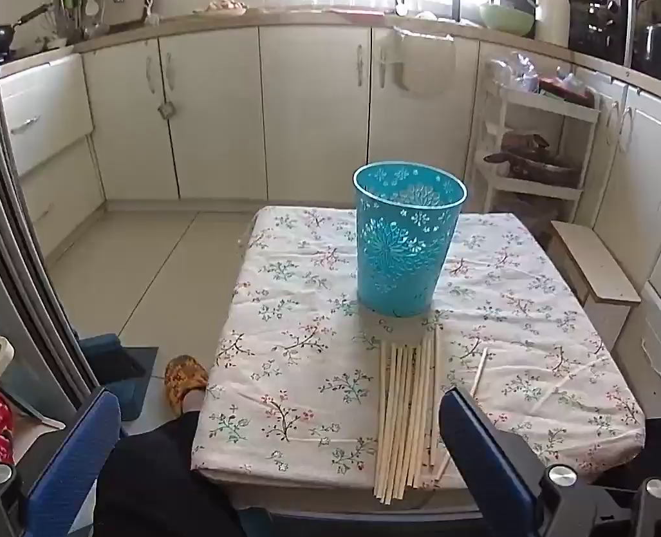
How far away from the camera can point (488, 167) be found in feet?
3.80

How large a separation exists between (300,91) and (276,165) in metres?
0.30

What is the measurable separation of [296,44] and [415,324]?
1072 millimetres

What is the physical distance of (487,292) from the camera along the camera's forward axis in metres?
0.53

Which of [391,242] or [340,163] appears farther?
[340,163]

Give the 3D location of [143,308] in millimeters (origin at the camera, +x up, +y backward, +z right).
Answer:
(-121, -1096, -562)

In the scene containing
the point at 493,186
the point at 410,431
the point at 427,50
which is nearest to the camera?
the point at 410,431

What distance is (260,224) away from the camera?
0.65 metres

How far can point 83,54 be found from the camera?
3.715ft

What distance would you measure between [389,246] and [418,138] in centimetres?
102.7

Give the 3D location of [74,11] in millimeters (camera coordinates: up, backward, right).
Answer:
(1260, -1295, -1163)

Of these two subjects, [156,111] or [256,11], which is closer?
[256,11]

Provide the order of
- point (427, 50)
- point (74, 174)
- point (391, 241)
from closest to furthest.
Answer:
point (391, 241) → point (427, 50) → point (74, 174)

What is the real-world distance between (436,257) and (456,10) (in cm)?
153.0

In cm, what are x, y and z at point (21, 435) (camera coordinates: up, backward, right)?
(-22.2, -36.9, -39.9)

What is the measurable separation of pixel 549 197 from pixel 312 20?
99.2 cm

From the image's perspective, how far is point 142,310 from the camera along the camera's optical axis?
1090mm

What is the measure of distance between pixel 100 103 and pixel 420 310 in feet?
4.71

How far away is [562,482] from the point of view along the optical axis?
6.2cm

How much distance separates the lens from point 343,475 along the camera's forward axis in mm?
306

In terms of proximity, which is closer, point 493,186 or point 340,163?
point 493,186

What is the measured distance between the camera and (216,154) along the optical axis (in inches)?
55.08

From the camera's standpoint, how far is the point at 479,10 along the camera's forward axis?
1180 millimetres
